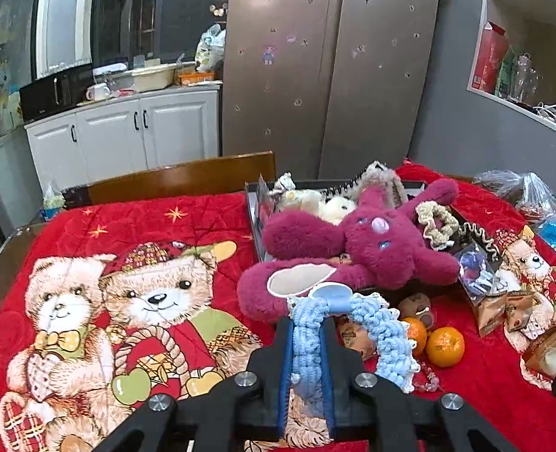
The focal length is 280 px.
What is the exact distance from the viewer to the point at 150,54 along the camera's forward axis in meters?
1.55

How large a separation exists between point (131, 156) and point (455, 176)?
163.6 cm

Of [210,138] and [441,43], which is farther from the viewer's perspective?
[210,138]

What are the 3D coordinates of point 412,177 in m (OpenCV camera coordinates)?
(0.261, -0.099, 0.501)

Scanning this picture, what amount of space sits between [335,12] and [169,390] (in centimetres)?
124.6

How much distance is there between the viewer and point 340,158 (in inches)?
49.99

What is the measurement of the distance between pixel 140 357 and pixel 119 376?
29 mm

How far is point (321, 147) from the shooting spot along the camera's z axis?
123.3cm

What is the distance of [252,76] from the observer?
1008mm

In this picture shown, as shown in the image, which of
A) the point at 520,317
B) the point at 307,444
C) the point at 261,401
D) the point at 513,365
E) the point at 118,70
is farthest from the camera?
the point at 118,70

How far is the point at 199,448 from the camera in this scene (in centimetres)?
4.8

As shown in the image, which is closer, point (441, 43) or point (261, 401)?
point (261, 401)

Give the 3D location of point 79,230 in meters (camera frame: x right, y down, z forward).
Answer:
(-0.303, 0.000, 0.350)

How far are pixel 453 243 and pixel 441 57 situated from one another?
1.20 metres

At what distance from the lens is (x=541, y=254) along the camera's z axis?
341 mm

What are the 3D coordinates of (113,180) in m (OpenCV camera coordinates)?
(-0.339, -0.098, 0.500)

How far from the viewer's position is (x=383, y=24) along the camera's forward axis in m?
0.90

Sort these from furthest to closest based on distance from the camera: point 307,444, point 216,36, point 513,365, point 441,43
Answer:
point 216,36
point 441,43
point 513,365
point 307,444

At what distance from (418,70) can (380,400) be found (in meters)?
1.38

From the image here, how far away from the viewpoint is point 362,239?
0.804 feet

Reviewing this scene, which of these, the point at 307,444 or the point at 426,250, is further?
the point at 426,250

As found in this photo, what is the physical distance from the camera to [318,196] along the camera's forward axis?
353 millimetres

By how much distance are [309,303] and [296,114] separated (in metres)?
1.13
